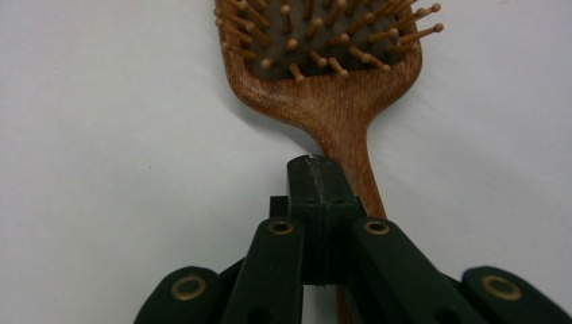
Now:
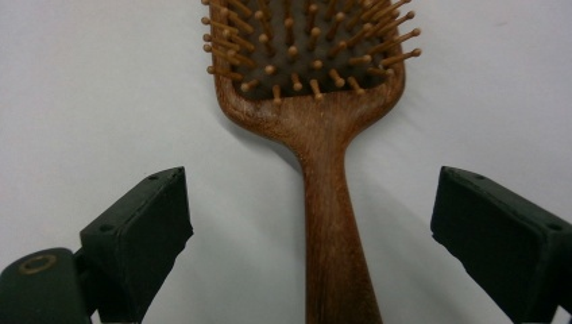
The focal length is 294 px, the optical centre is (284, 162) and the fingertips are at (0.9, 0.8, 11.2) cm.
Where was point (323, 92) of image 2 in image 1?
[345, 69]
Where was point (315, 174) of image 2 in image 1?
[339, 156]
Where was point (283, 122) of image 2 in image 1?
[302, 103]
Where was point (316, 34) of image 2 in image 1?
[341, 5]
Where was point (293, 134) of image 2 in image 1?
[313, 115]
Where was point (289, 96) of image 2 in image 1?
[307, 76]
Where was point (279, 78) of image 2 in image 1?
[296, 57]
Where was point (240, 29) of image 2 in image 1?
[254, 3]
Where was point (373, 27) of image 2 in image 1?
[395, 2]
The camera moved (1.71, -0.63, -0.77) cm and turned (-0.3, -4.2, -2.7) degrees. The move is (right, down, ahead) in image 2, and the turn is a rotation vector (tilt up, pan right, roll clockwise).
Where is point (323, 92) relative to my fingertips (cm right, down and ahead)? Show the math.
In image 1: (345, 69)
Lens distortion: small
With the camera's turn undone = (345, 69) rotated by (0.3, 4.2, 2.7) degrees = (372, 69)
Shift in x = 372 - 323 = 49 px
Pixels from centre = 372 - 284 = 88 px
Depth = (focal length * move right - pixels from centre * move ahead) / shift = (294 * 1.71 - 88 * (-0.77)) / 49 = (502.74 - (-67.76)) / 49 = 570.5 / 49 = 11.6 cm
Right of the camera = (x - centre x) * depth / focal length = (323 - 284) * 11.6 / 294 = 1.5 cm
Down from the camera = (y - centre y) * depth / focal length = (92 - 162) * 11.6 / 294 = -2.8 cm
From the fingertips = (right, down, depth) - fingertips = (1.5, -2.8, 11.6) - (0.9, 0.8, 11.2) = (0.6, -3.6, 0.4) cm
Between the fingers? no
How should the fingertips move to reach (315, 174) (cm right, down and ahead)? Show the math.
In image 1: (339, 156)
Lens distortion: small
With the camera's turn undone = (339, 156) rotated by (0.3, 4.2, 2.7) degrees = (362, 158)
Shift in x = 362 - 315 = 47 px
Pixels from centre = 362 - 284 = 78 px
Depth = (focal length * move right - pixels from centre * move ahead) / shift = (294 * 1.71 - 78 * (-0.77)) / 47 = (502.74 - (-60.06)) / 47 = 562.8 / 47 = 12.0 cm
Right of the camera = (x - centre x) * depth / focal length = (315 - 284) * 12.0 / 294 = 1.3 cm
Down from the camera = (y - centre y) * depth / focal length = (174 - 162) * 12.0 / 294 = 0.5 cm
From the fingertips = (right, down, depth) - fingertips = (1.3, 0.5, 12.0) - (0.9, 0.8, 11.2) = (0.4, -0.3, 0.8) cm
Between the fingers? maybe
